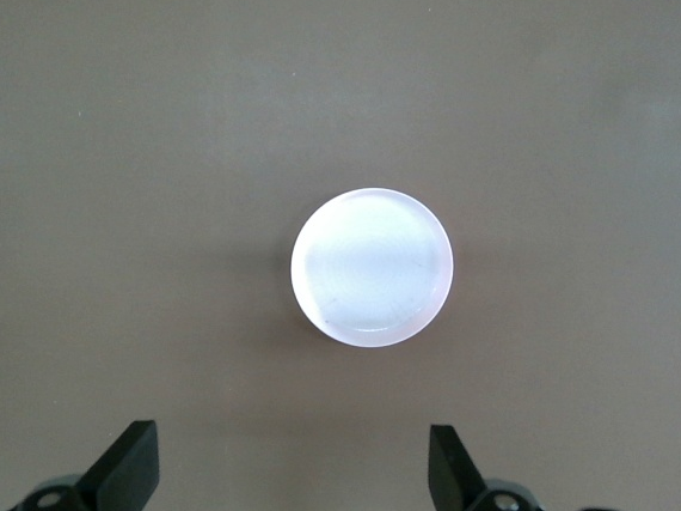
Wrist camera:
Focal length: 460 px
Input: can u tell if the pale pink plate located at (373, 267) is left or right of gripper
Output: right
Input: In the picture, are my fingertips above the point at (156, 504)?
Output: yes
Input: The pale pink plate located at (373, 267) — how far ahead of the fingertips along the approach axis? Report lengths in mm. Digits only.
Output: 384
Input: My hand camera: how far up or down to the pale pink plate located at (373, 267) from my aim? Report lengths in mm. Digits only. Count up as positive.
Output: +14
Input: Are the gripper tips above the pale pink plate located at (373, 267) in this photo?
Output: no
